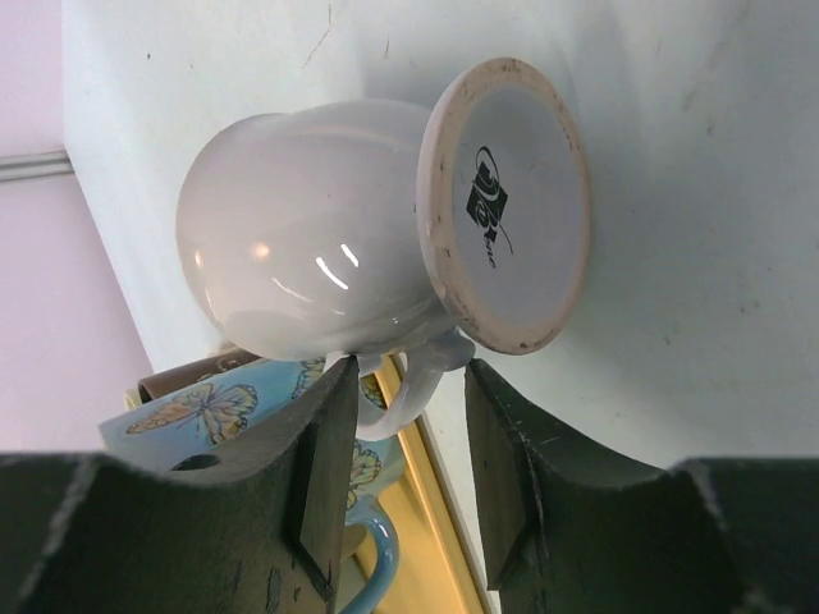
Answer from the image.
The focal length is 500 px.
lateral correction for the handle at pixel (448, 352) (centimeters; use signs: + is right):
1.1
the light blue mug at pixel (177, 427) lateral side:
left
